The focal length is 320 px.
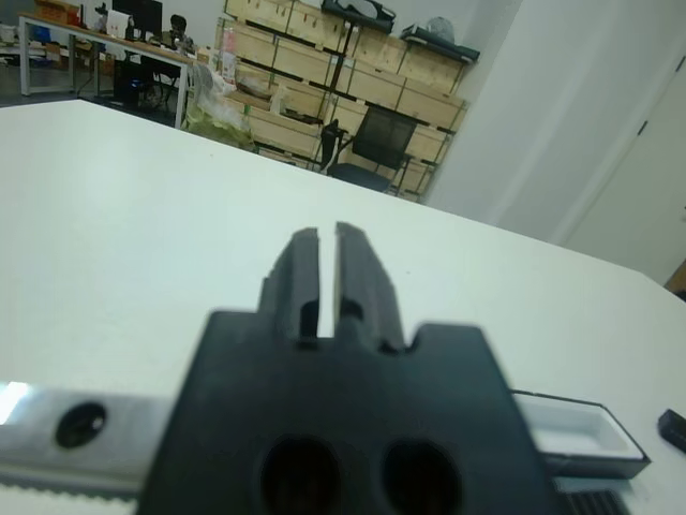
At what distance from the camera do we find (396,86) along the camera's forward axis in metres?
2.594

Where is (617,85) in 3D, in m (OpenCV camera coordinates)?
(2.105, -1.246, 2.195)

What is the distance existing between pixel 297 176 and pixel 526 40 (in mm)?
2520

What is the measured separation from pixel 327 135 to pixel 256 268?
241.5cm

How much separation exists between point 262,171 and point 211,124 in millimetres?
1987

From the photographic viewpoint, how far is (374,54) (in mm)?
2690

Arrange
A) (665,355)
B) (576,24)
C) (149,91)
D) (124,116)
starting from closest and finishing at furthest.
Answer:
1. (665,355)
2. (124,116)
3. (576,24)
4. (149,91)

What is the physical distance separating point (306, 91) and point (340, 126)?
1.441ft

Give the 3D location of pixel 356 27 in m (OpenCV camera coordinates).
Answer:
(0.265, -1.913, 2.602)

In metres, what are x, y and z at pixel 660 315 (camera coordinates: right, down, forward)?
(0.589, 0.099, 0.536)

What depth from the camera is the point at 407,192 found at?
282.2cm

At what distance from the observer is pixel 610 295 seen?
550 mm

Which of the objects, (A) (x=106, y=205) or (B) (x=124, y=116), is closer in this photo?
(A) (x=106, y=205)

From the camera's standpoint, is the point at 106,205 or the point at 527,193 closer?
the point at 106,205

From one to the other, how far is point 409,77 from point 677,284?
2.250 meters

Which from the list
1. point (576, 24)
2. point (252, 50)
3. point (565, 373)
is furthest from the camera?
point (252, 50)

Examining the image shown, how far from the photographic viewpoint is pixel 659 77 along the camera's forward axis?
2.138 metres

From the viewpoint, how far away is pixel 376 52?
2682 mm

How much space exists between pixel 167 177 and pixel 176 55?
290.2 centimetres

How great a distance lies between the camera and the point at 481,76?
2.371 meters

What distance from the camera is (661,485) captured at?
0.210 m

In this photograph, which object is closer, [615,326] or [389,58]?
[615,326]

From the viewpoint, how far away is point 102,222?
303 mm
